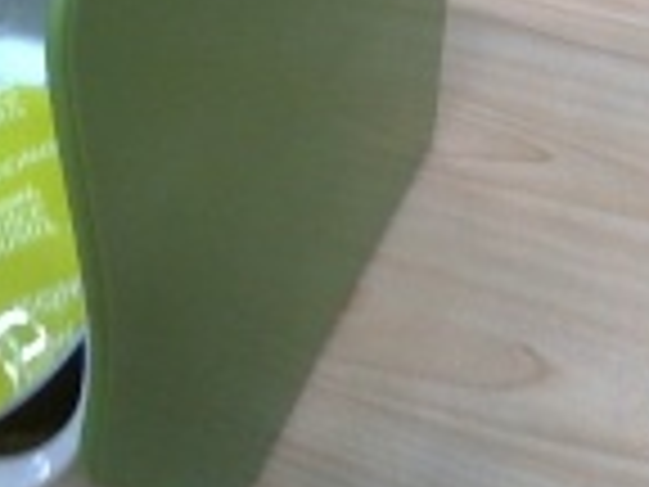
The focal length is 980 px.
| depth at the spot at pixel (x=308, y=65) | 150 mm |
| lens-to-spot at pixel (x=543, y=430) distance | 201 mm |
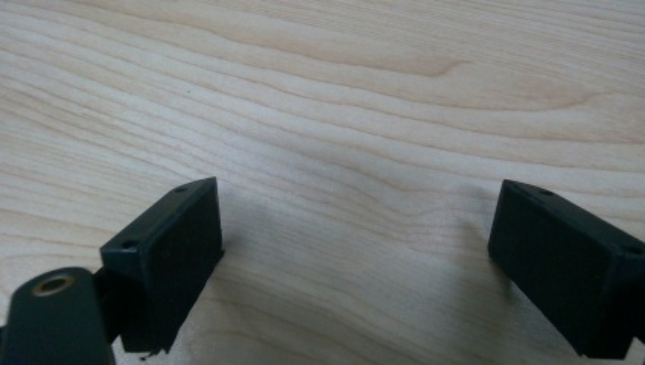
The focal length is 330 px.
| depth at the spot at pixel (x=238, y=330) | 91 mm |
| lens-to-spot at pixel (x=157, y=90) distance | 131 mm |
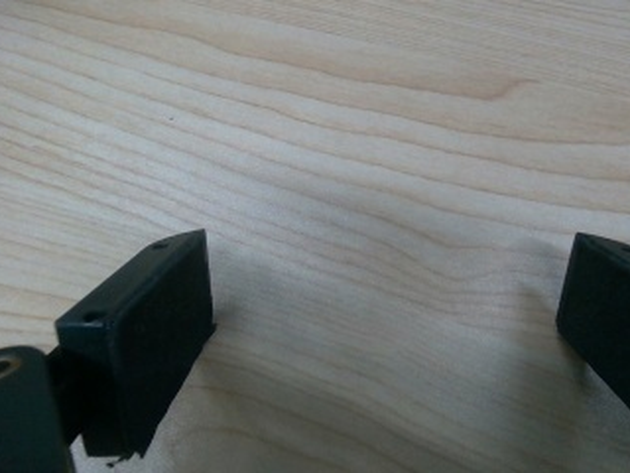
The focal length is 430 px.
| depth at the spot at pixel (x=225, y=239) | 113 mm |
| lens-to-spot at pixel (x=156, y=440) distance | 92 mm |
